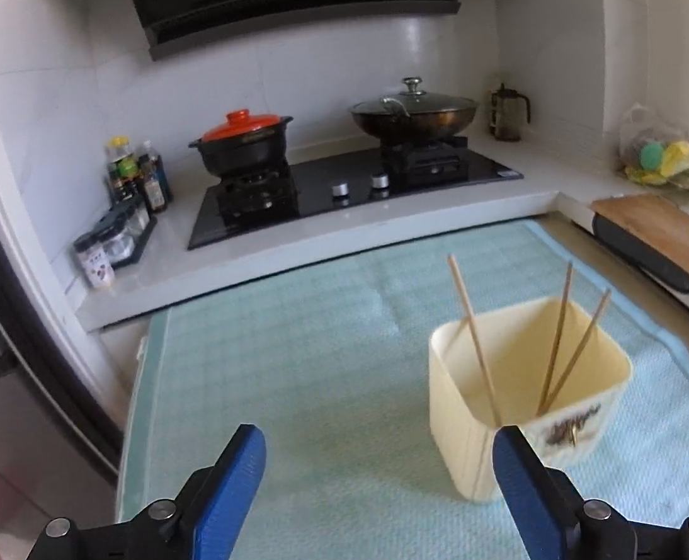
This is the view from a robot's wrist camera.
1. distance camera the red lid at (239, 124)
Somewhere near 79.8 centimetres.
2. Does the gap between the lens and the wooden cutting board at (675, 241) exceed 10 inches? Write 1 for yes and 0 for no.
1
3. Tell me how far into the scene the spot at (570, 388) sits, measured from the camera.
Around 32.8 centimetres.
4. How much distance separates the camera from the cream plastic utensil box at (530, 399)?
It's roughly 36.8 centimetres from the lens.
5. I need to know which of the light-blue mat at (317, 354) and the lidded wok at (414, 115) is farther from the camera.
The lidded wok is more distant.
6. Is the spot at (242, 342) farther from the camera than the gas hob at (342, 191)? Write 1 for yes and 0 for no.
0
